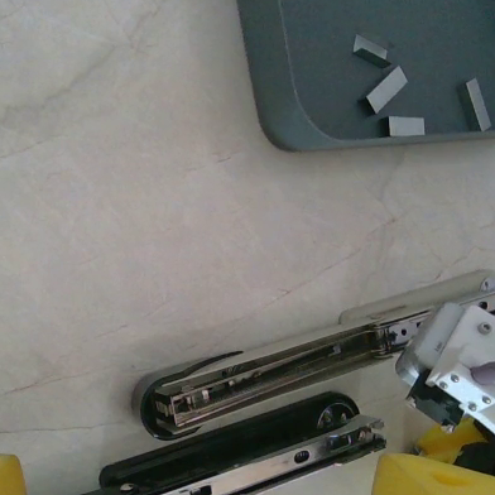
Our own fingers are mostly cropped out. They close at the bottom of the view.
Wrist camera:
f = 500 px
the dark grey tray at (x=445, y=33) alignment move from the tool axis	right by 6.9 inches, then up by 3.4 inches
the dark grey tray at (x=445, y=33) approach depth from the fingertips	12.6 inches
